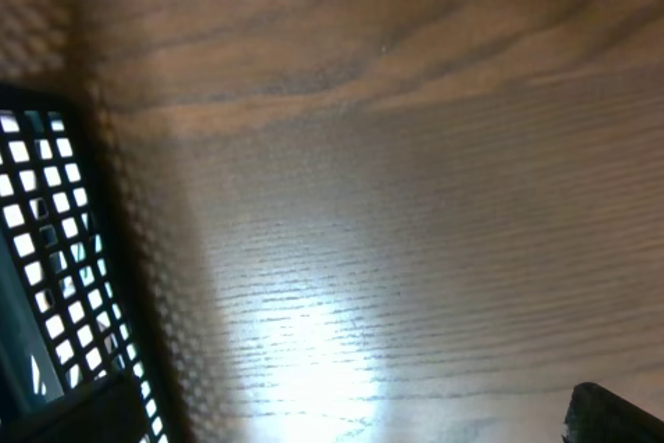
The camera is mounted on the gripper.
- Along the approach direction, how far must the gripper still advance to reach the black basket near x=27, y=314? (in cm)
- 7.5 cm
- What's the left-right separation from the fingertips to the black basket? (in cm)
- 12.7 cm to the left
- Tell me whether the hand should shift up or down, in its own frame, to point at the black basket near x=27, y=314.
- down
